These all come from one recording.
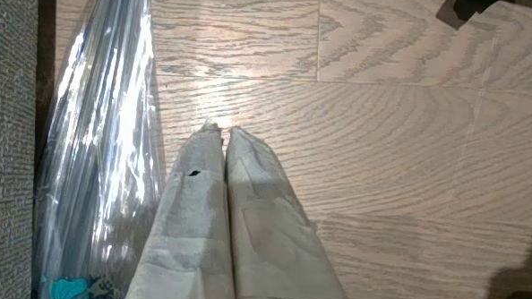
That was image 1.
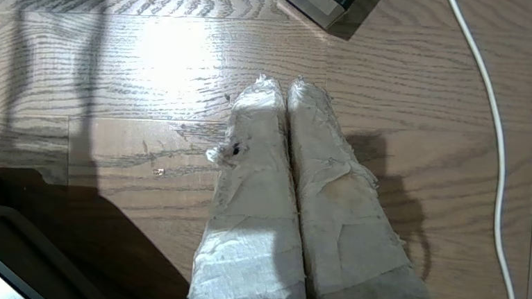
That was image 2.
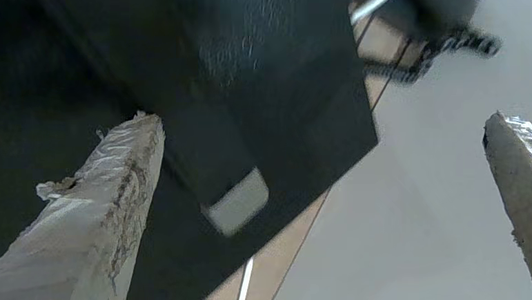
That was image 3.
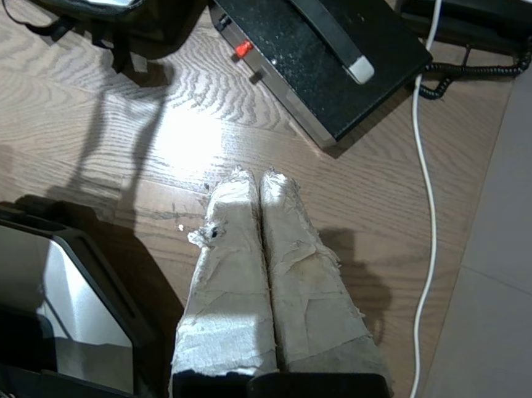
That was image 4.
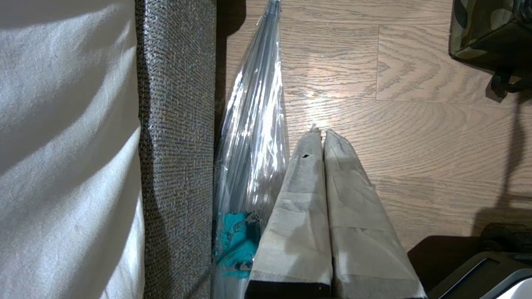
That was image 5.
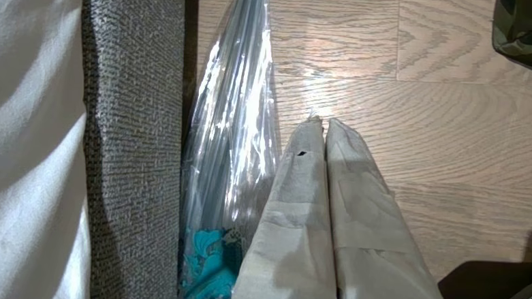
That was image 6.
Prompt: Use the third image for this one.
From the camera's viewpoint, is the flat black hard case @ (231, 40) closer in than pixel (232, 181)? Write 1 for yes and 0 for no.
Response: 1

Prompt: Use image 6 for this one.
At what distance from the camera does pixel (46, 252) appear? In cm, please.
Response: 21.8 cm

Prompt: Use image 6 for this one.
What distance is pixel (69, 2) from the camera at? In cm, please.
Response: 24.9 cm

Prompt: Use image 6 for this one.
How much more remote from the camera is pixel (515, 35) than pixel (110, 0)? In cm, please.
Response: 24.1 cm

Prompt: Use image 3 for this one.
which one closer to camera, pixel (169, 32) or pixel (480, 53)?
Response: pixel (169, 32)

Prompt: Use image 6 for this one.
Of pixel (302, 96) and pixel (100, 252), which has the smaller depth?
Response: pixel (100, 252)

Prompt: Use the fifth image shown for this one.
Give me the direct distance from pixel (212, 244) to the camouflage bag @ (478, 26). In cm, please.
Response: 52.0 cm

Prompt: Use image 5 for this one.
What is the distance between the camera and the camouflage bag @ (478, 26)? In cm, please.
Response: 46.9 cm

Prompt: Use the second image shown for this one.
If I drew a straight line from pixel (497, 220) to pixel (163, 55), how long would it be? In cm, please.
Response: 48.0 cm

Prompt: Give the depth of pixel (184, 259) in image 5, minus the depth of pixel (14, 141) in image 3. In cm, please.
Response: 23.2 cm

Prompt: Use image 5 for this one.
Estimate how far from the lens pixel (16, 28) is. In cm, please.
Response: 15.4 cm

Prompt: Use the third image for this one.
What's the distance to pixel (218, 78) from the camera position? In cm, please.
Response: 15.0 cm

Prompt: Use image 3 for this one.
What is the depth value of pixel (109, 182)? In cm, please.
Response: 9.8 cm

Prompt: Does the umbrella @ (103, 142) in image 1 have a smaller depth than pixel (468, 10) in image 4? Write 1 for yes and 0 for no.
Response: 1

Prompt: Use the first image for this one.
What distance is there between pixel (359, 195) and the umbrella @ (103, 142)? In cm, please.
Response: 26.3 cm

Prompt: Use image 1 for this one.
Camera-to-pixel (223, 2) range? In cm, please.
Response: 59.8 cm

